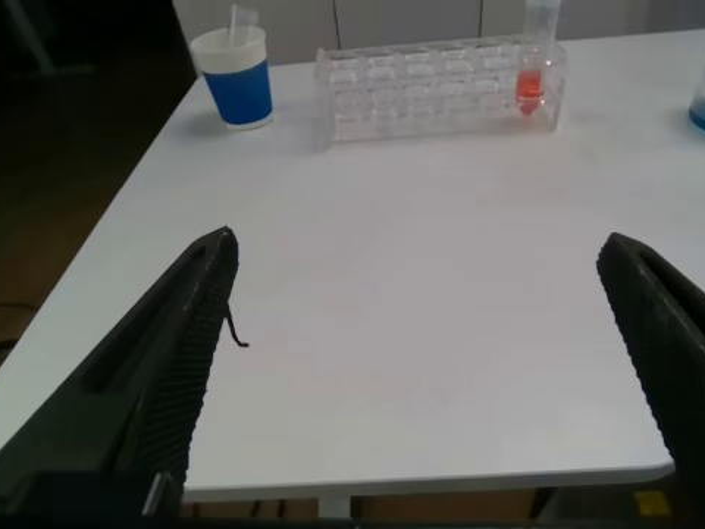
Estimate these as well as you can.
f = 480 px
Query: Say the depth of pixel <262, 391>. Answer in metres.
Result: about 0.288 m
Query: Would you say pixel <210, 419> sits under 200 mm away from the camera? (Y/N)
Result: N
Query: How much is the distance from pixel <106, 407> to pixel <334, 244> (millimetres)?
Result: about 307 mm
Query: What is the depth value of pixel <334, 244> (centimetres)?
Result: about 37.6 cm
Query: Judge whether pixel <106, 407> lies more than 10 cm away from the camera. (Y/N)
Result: N
